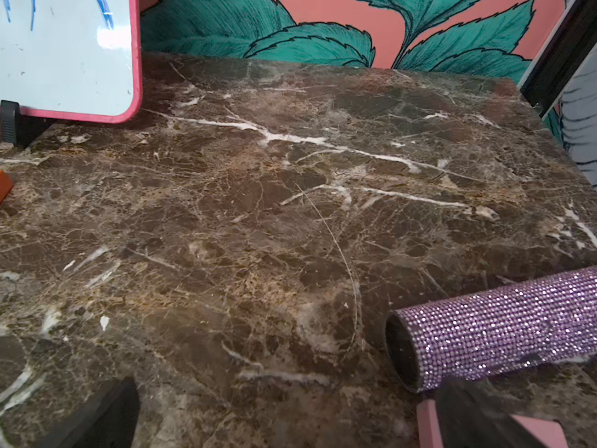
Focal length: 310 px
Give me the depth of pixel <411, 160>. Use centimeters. 29 centimeters
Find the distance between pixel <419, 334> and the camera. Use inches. 6 inches
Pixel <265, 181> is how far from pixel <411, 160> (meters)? 0.13 meters
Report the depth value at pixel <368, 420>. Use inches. 6 inches
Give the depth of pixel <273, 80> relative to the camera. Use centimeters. 35 centimeters
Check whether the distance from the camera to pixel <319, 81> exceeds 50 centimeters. no
